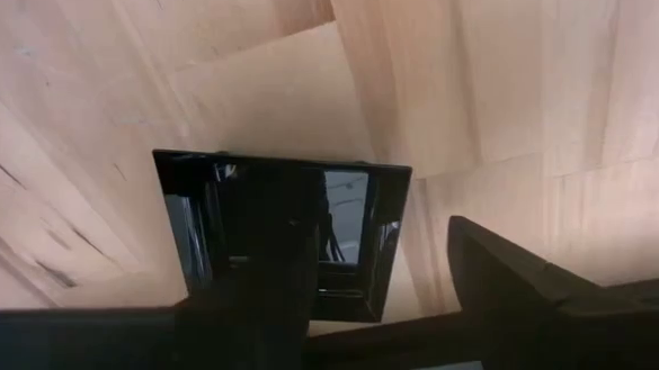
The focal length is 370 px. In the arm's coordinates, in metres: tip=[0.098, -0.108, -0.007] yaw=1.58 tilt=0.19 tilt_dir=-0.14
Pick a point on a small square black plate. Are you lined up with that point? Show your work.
Small square black plate: at (334, 218)
Where the gripper would land: (387, 231)
Offset right in the picture ≈ -0.015 m
Offset up in the picture ≈ 0.012 m
Picture right, in the arm's axes = (cos(yaw), sin(yaw)) = (cos(1.58), sin(1.58)) = (-0.009, 1.000)
Picture up, in the arm's axes = (-sin(yaw), cos(yaw)) = (-1.000, -0.009)
Move = offset right * picture right + offset up * picture up = -0.015 * (-0.009, 1.000) + 0.012 * (-1.000, -0.009) = (-0.012, -0.015) m
Goal = tip + move = (0.098, -0.108) + (-0.012, -0.015) = (0.086, -0.123) m
Length of the move = sqrt((-0.012)^2 + (-0.015)^2) = 0.019 m
Lined up (within 0.02 m)? 0.019 < 0.02, so yes
